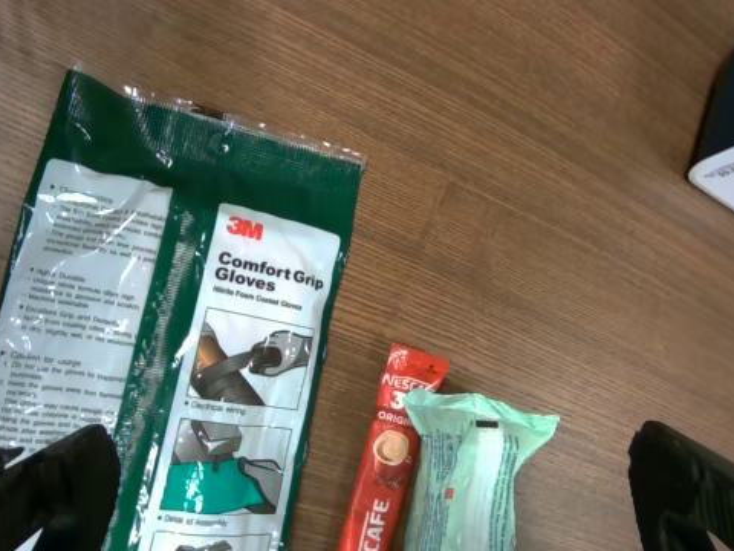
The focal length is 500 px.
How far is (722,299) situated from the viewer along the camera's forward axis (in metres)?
0.338

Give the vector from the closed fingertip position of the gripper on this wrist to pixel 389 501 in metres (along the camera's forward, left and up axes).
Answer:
(0.142, -0.010, -0.074)

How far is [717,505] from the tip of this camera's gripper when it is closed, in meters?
0.055

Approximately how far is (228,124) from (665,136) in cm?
28.3

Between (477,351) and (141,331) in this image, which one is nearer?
(141,331)

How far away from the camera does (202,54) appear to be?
0.774 ft

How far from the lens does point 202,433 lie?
21.1 cm

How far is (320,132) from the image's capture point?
252mm

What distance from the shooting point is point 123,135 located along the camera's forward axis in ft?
0.716

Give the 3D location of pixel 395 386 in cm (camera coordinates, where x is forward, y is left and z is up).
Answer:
(24.6, -1.4, -5.5)

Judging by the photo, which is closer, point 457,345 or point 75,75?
point 75,75

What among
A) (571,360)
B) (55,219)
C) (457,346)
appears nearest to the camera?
(55,219)

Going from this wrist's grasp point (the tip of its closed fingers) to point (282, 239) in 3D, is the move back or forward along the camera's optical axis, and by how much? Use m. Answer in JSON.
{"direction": "forward", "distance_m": 0.135}

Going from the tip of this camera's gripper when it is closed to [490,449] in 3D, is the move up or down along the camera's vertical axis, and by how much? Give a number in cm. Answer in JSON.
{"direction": "down", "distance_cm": 4.6}

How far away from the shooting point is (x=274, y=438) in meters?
0.225

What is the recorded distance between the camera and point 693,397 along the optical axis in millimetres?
325

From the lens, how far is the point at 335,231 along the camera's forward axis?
247 millimetres

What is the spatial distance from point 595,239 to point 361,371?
17.0 centimetres

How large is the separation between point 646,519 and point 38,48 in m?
0.269

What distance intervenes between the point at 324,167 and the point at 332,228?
0.103 ft

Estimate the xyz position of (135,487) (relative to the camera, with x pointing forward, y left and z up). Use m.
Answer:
(0.203, 0.095, -0.086)

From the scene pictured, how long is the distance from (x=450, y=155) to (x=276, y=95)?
3.87 inches

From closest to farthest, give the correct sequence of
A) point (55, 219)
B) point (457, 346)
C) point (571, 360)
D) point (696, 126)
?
point (55, 219) < point (457, 346) < point (571, 360) < point (696, 126)

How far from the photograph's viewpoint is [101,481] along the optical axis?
0.291 ft

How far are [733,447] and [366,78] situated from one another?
13.63 inches

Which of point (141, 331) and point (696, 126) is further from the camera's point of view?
point (696, 126)

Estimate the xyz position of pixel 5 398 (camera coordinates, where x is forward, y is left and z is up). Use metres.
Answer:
(0.192, 0.139, -0.047)
